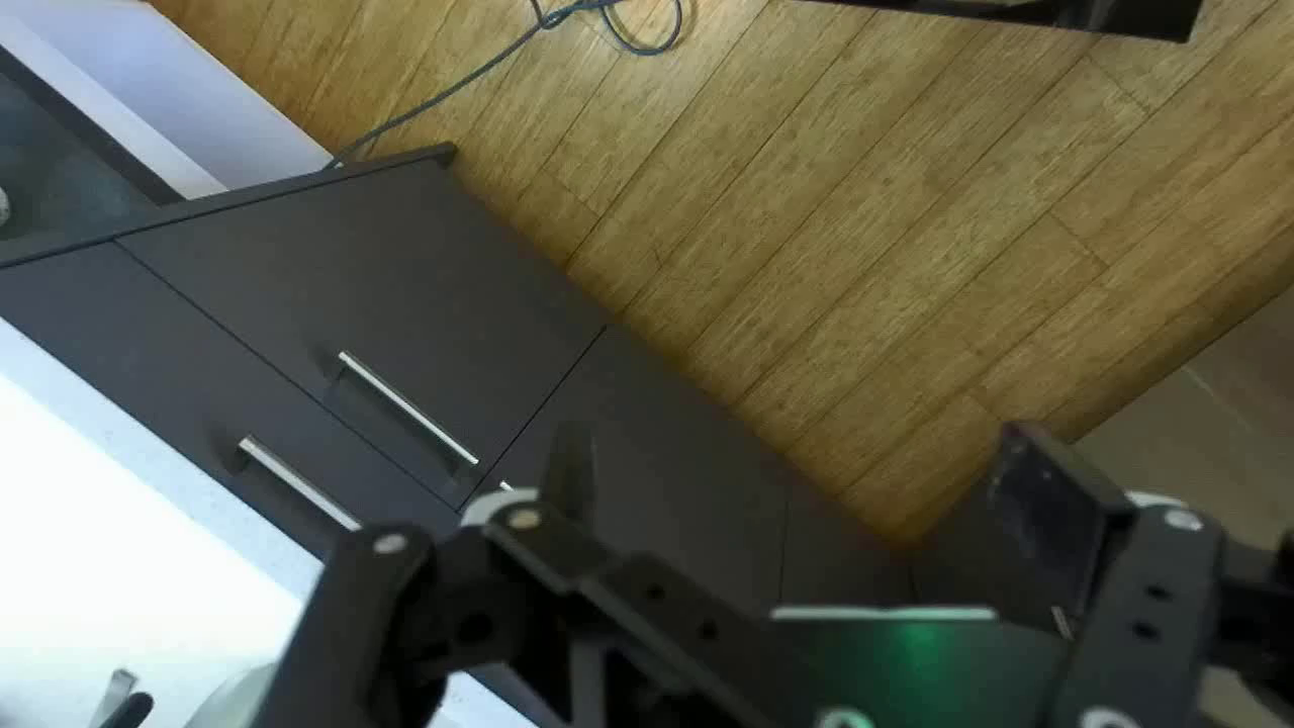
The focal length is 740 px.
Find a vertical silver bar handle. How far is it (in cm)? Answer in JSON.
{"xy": [352, 362], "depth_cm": 76.9}
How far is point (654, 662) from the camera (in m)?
0.083
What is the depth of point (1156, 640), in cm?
8.4
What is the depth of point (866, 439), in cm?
138.5
